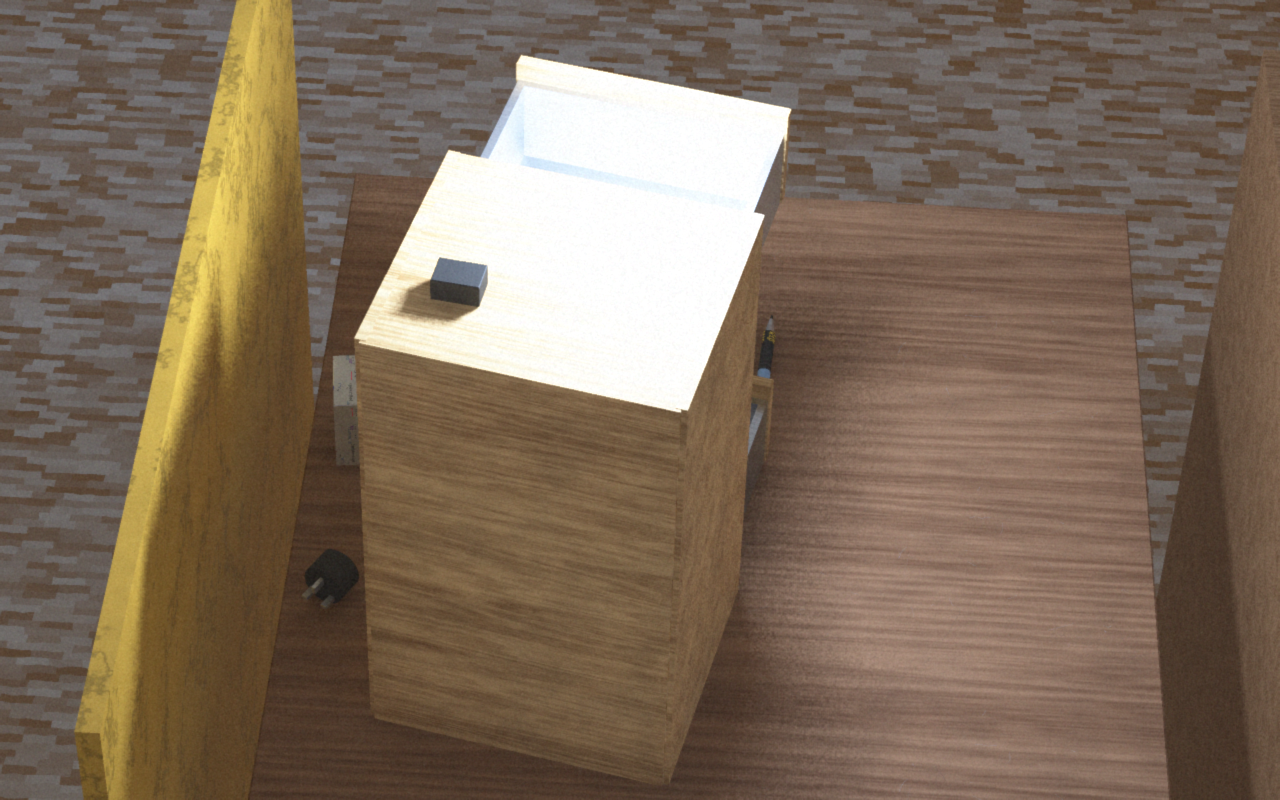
[request] Report the depth value at the block at (459,282).
[reply] Approximately 2.89 m.
[request] Need depth of the plug at (330,577) from the camera.
[reply] About 3.28 m from the camera.
[request] From this vantage point, how far off is the spot at pixel (761,395)?
[reply] Roughly 3.39 m from the viewpoint.
[request] What depth does the camera see the spot at pixel (220,99) at?
[reply] It's 3.24 m away.
